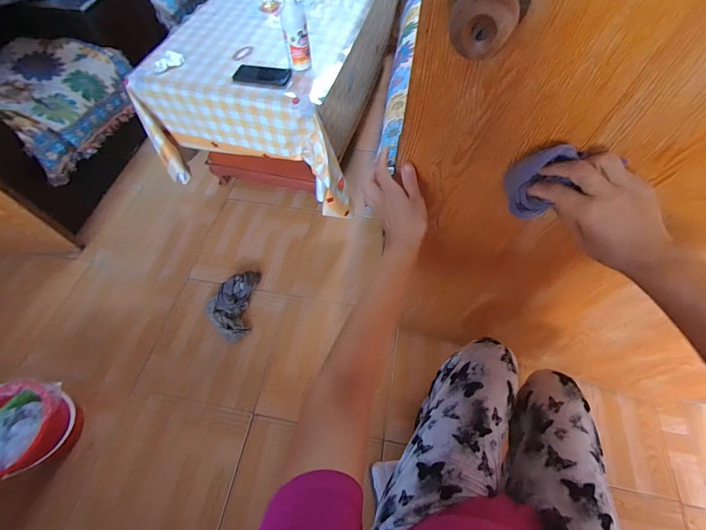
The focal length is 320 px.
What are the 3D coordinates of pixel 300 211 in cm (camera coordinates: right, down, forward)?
(-21.6, -22.2, 131.1)

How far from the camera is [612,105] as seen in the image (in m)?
0.340

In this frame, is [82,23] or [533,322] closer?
[533,322]

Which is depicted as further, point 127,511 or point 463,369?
point 127,511

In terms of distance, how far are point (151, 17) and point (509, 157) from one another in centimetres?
175.9

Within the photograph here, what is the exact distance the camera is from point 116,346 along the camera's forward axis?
1015mm

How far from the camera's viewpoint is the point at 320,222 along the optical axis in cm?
129.6

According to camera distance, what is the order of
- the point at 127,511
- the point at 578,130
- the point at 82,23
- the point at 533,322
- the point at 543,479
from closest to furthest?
the point at 578,130
the point at 543,479
the point at 533,322
the point at 127,511
the point at 82,23

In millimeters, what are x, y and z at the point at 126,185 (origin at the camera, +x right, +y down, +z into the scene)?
(-909, -318, 1276)

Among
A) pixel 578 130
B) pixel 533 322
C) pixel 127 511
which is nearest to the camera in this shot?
pixel 578 130

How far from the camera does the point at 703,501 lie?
821 mm

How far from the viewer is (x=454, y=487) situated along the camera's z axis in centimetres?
50.4

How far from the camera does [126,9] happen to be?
51.56 inches

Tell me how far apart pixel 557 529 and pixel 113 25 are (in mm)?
1983

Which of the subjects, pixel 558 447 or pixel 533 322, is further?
pixel 533 322

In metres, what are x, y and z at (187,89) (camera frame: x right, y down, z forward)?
(-0.456, -0.484, 0.876)

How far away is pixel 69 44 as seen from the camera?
118.8 cm

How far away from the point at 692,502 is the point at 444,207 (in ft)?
3.435

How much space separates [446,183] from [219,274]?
963 mm

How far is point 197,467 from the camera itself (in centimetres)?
89.2

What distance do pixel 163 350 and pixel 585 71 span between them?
1223 mm

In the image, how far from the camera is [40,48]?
1.227m

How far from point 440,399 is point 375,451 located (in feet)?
1.322
